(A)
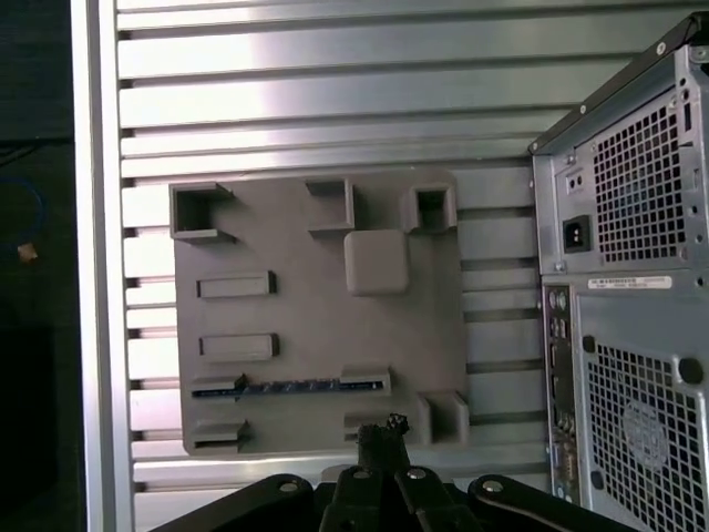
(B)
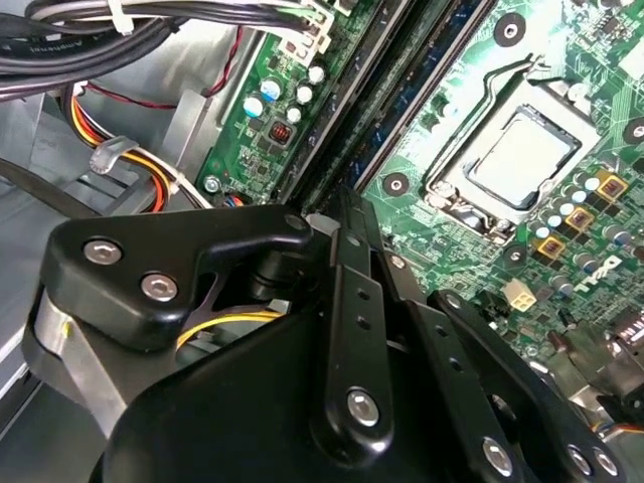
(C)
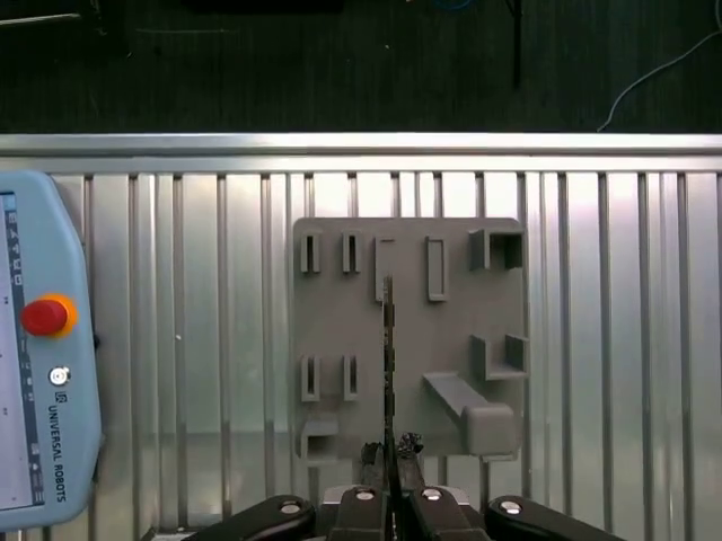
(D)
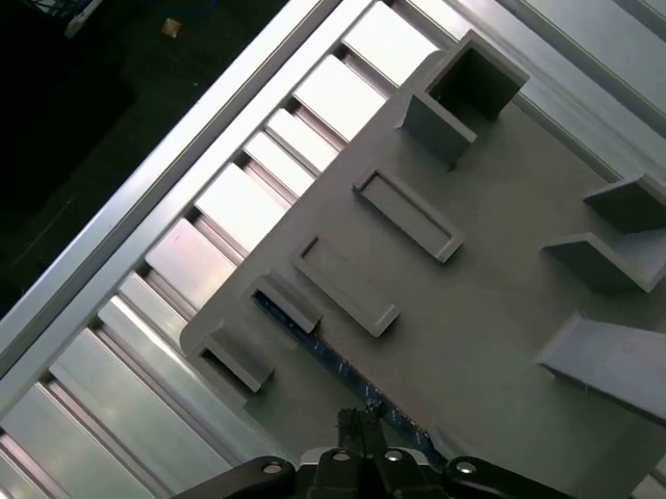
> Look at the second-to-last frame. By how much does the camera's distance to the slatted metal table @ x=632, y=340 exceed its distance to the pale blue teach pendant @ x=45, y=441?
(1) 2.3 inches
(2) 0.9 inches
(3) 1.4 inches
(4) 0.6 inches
1
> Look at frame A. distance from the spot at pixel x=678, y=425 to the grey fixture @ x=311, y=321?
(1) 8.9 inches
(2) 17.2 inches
1
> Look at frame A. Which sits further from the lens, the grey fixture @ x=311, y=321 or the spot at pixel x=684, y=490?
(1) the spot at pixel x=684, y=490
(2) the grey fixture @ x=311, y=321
2
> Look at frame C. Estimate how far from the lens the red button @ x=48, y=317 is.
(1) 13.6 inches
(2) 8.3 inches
1
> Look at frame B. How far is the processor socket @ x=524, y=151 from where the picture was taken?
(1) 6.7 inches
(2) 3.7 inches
1
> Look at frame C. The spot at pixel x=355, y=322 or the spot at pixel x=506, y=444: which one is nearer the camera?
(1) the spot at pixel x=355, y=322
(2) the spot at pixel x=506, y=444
2
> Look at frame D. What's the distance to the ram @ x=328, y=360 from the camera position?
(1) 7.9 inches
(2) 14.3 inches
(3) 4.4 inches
1
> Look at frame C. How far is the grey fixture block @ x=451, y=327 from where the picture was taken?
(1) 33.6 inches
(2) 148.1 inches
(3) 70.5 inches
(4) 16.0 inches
4
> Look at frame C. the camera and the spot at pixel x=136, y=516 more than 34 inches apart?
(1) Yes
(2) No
2
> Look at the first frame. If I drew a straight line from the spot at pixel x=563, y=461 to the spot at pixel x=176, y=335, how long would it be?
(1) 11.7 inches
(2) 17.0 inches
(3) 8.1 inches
1
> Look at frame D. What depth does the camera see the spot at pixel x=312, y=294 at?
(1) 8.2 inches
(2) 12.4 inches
1
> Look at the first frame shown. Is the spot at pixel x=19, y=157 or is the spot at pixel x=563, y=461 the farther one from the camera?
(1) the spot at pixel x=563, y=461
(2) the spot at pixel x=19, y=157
2
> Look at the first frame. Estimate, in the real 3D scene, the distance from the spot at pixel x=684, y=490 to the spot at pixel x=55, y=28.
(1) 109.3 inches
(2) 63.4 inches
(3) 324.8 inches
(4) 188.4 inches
2
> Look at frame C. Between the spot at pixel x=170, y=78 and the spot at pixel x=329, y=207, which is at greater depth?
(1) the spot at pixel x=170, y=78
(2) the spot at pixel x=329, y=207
1
